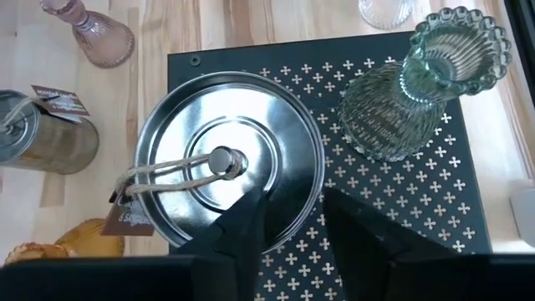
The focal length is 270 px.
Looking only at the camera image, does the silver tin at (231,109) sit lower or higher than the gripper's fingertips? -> higher
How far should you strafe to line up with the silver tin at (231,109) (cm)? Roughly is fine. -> 3 centimeters to the left
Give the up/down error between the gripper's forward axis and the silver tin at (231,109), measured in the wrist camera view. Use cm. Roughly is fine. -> 3 centimeters up
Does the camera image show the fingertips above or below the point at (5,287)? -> above
